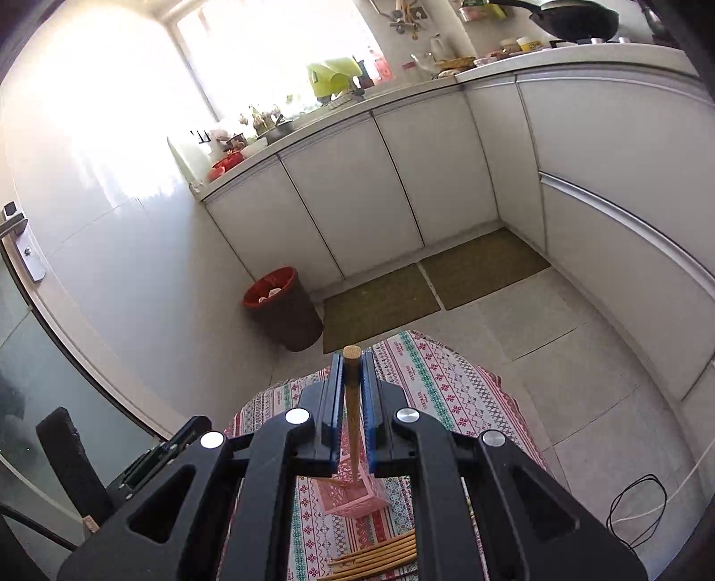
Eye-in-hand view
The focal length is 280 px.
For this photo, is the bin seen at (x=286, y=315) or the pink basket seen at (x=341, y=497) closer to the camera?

pink basket

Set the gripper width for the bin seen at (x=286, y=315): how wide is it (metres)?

0.232

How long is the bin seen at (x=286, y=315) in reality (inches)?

14.4

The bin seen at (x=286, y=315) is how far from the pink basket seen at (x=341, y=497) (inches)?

31.0

